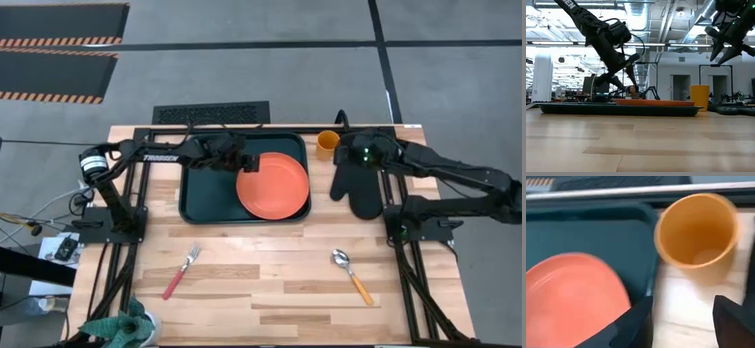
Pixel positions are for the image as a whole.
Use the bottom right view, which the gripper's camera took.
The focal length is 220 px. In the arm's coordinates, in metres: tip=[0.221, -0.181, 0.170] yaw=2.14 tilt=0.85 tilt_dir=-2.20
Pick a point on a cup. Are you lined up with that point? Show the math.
Cup: pixel (696, 230)
Where the gripper would land, going straight down: (730, 341)
Offset right in the picture ≈ -0.020 m
Offset up in the picture ≈ 0.128 m
Picture right, in the arm's axes = (cos(yaw), sin(yaw)) = (cos(2.14), sin(2.14)) = (-0.539, 0.842)
Picture up, in the arm's axes = (-sin(yaw), cos(yaw)) = (-0.842, -0.539)
Move = offset right × picture right + offset up × picture up = -0.020 × (-0.539, 0.842) + 0.128 × (-0.842, -0.539) = (-0.097, -0.086) m
Goal = tip + move = (0.221, -0.181) + (-0.097, -0.086) = (0.124, -0.267) m
Distance to move = √((-0.097)² + (-0.086)²) = 0.130 m
Lined up (within 0.02 m)? 0.130 ≥ 0.02, so no
